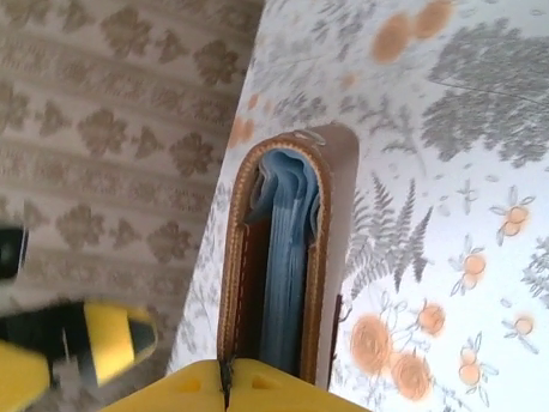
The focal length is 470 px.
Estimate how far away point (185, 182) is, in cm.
72.2
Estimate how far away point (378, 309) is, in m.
0.333
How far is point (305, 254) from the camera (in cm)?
9.5
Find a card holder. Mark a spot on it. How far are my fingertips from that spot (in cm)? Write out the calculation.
Where the fingertips would meet: at (225, 383), depth ≈ 9.3 cm
Card holder: at (302, 334), depth ≈ 9.6 cm
Ahead = object depth - fingertip depth = 9.6 - 9.3 = 0.3 cm
Right of the fingertips ≈ 1.6 cm
Down from the fingertips ≈ -0.9 cm
Distance = sqrt(ahead^2 + right^2 + down^2) = sqrt(0.3^2 + 1.6^2 + (-0.9)^2) = 1.9 cm
